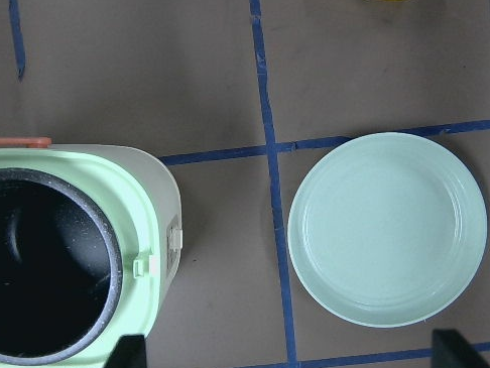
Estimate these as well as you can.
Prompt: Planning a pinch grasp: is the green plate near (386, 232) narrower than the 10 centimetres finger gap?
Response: nope

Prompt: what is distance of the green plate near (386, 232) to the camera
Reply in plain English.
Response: The green plate near (386, 232) has a depth from the camera of 48.5 centimetres.

